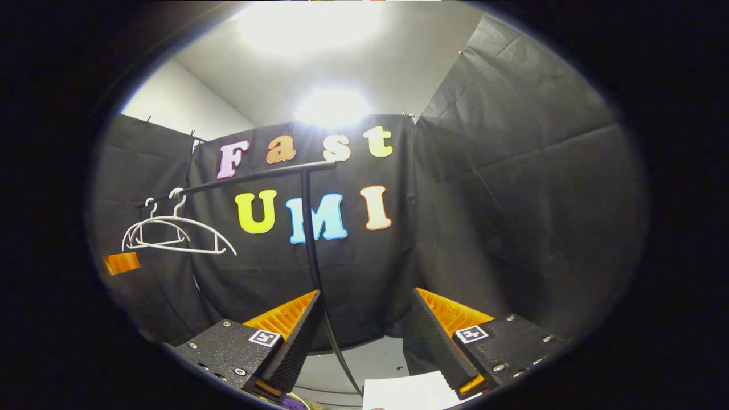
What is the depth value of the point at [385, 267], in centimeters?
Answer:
108.4 centimeters
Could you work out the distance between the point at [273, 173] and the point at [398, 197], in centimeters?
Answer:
93.4 centimeters
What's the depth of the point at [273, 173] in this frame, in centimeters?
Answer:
30.9 centimeters
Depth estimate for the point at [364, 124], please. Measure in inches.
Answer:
50.0 inches
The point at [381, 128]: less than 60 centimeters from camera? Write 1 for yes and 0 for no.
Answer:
0
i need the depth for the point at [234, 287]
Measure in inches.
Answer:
34.5 inches
